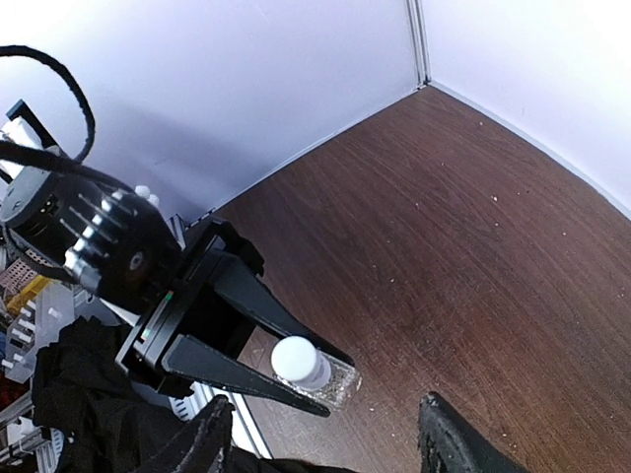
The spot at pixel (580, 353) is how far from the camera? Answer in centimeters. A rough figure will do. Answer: 35 cm
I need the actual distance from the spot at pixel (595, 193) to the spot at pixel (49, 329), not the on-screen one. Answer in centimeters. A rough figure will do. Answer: 117 cm
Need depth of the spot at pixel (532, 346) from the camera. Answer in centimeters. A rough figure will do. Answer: 38 cm
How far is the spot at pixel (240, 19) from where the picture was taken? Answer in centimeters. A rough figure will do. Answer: 52 cm
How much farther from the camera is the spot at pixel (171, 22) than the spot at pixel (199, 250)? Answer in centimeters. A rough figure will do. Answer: 29 cm
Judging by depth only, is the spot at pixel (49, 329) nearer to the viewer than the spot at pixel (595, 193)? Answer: nope
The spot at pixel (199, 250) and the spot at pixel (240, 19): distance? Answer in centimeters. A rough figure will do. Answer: 54 cm
